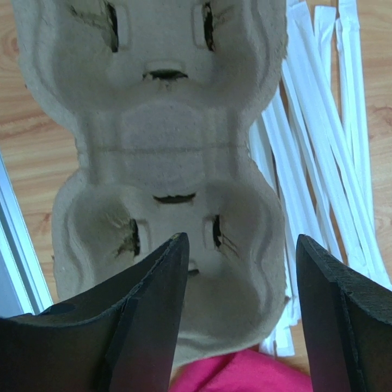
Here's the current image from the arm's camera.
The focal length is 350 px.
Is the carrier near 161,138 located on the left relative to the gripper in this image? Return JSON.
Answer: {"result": true}
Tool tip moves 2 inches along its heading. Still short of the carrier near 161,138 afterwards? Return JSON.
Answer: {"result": false}
